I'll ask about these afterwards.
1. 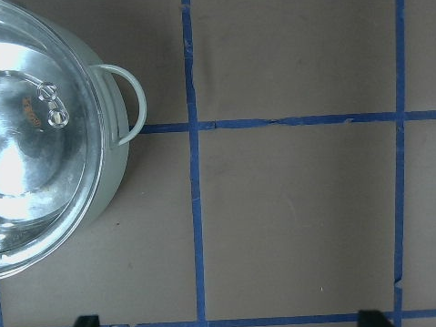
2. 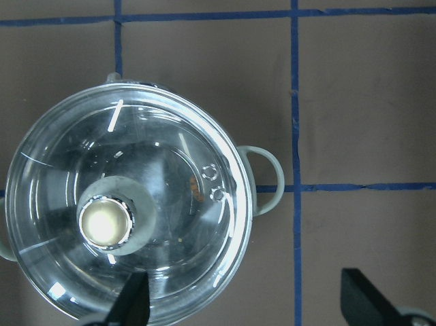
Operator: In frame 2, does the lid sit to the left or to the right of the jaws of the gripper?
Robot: left
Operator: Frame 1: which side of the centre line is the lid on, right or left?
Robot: left
